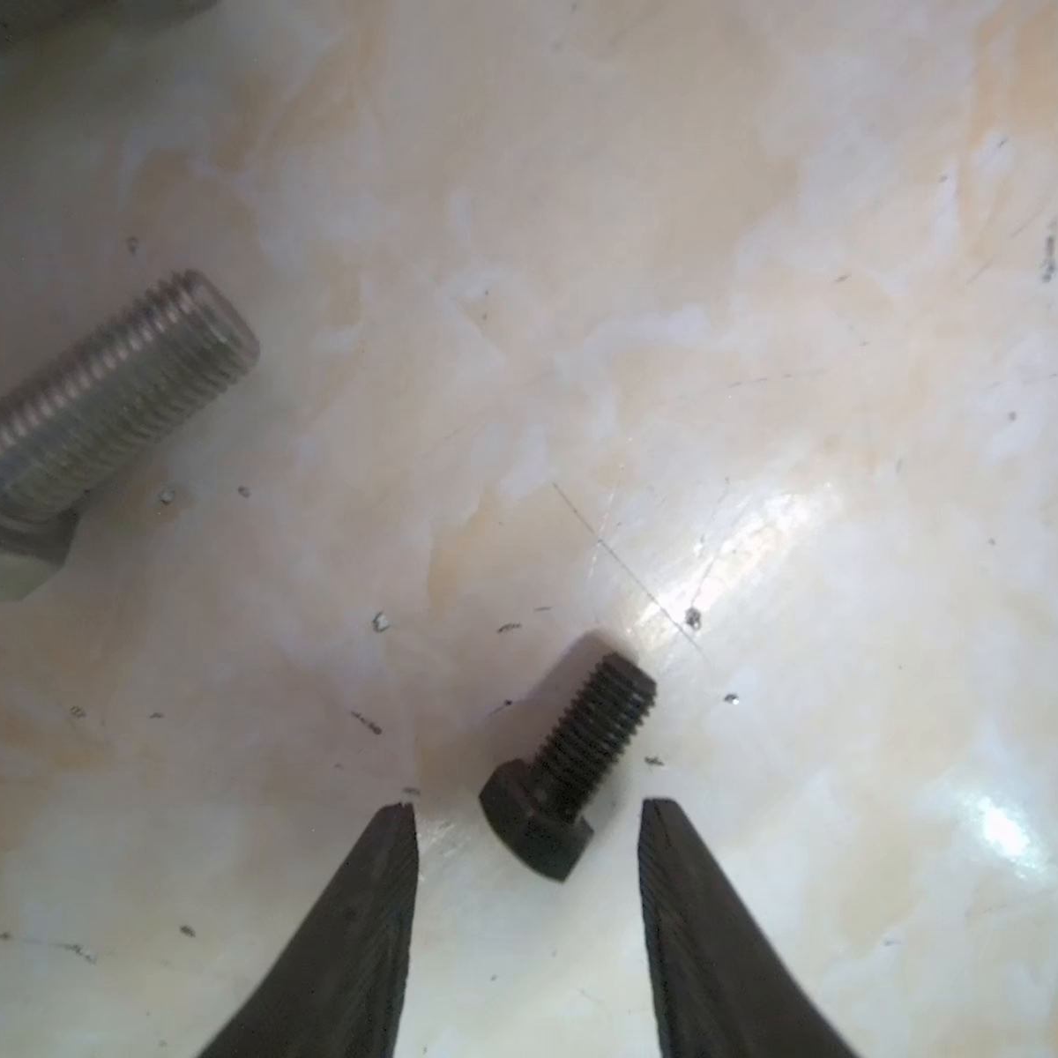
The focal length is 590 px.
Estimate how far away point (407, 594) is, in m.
0.10
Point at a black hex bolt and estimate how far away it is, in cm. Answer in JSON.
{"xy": [533, 799], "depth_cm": 10.2}
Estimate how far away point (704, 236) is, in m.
0.10
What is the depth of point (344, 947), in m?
0.07
